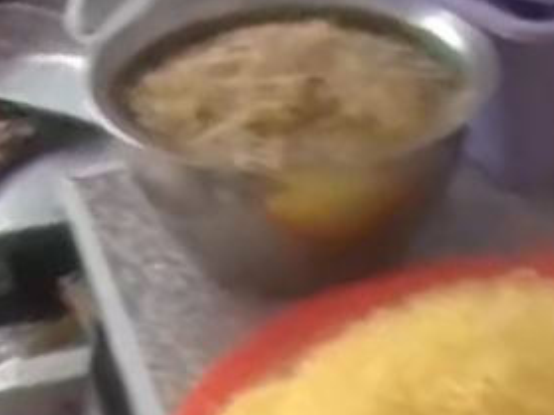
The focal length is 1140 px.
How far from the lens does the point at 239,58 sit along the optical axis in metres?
0.838

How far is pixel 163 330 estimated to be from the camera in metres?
0.826

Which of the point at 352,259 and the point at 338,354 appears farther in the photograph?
the point at 352,259

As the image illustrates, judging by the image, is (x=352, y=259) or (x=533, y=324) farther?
(x=352, y=259)

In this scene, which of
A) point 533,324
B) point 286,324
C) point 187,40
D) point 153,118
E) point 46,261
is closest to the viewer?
point 533,324

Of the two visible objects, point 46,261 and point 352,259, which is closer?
point 352,259

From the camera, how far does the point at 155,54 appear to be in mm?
895

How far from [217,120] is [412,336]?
0.251 meters

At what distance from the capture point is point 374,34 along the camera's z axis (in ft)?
3.001

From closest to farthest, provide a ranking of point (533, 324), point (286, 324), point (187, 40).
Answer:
point (533, 324)
point (286, 324)
point (187, 40)

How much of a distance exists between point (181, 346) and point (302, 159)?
6.64 inches

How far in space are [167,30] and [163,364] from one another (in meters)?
0.273

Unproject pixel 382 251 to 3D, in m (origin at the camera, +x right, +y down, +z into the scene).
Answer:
(0.077, 0.032, 0.850)

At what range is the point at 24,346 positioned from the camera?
1.867 meters

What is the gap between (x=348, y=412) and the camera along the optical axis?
0.594 meters

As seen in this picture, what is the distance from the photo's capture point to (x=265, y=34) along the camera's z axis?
2.849ft

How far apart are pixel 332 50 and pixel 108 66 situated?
0.583 ft

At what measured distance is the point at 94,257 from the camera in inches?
35.47

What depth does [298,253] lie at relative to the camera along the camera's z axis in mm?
837

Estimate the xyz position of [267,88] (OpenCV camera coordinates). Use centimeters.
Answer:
(-0.7, -8.5, 81.2)

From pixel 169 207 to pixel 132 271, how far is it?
66 mm

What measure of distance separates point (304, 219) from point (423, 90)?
0.424ft

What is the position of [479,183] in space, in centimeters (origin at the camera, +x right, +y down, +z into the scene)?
(15.7, -1.9, 90.6)
